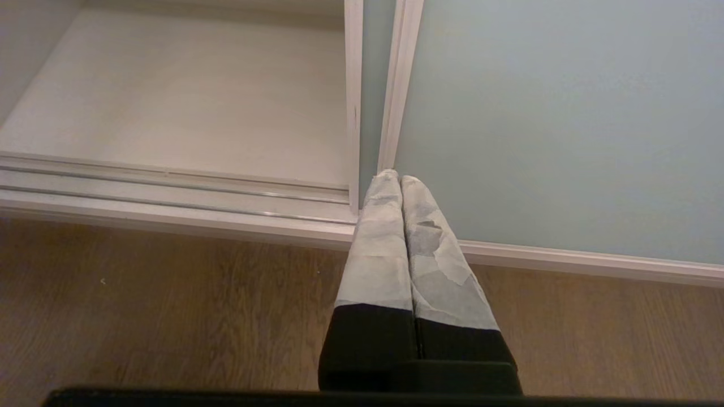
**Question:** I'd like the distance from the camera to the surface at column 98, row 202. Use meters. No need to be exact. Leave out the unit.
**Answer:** 0.67

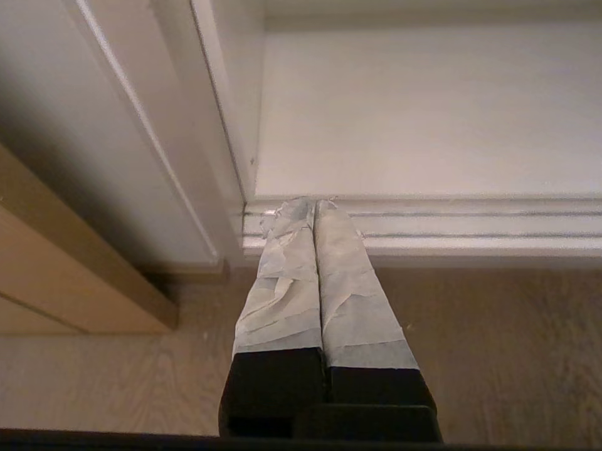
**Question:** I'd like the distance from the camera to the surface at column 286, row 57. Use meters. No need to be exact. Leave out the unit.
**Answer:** 0.86

